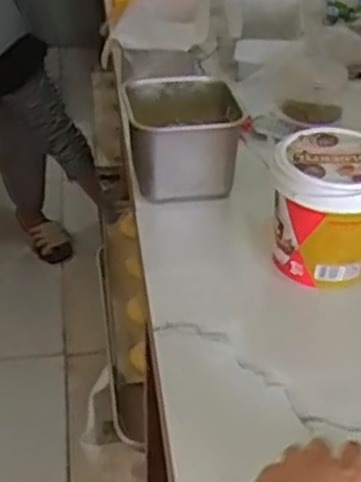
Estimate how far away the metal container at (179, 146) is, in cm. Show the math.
Edges: (185, 76), (185, 201)
Physical size ~ 15.5 cm
Size in pixels = 201 - 76 = 125 px
Focal length ~ 760 px
Distance from the camera = focal length * physical size / size in pixels = 760 * 15.5 / 125 = 94.2 cm
